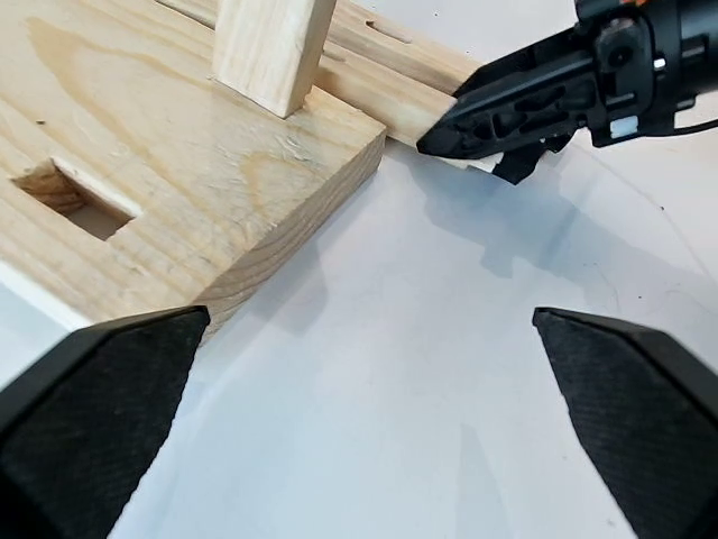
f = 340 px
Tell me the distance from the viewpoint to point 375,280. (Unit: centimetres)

Point 375,280 is at a depth of 15.9 centimetres.

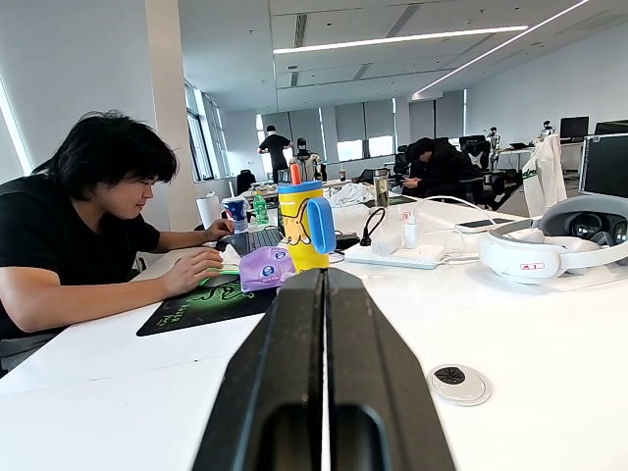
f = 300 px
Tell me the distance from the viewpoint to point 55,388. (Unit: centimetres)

Point 55,388 is at a depth of 39.3 centimetres.

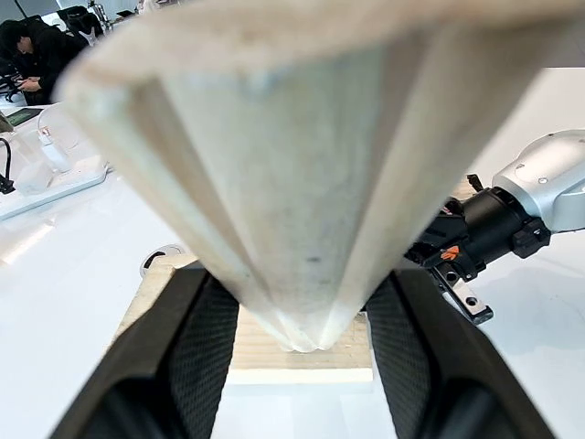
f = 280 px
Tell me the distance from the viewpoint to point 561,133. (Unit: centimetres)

Point 561,133 is at a depth of 19.0 centimetres.

